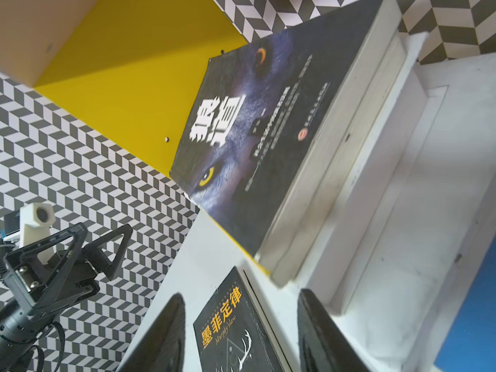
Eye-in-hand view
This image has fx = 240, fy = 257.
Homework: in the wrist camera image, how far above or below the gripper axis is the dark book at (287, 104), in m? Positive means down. -0.050
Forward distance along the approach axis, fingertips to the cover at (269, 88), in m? 0.126
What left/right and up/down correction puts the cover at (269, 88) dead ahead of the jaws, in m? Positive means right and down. (0.040, -0.055)
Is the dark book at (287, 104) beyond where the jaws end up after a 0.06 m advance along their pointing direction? Yes
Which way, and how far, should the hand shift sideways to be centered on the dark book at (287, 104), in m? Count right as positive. 0.047
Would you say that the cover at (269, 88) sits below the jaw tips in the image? No
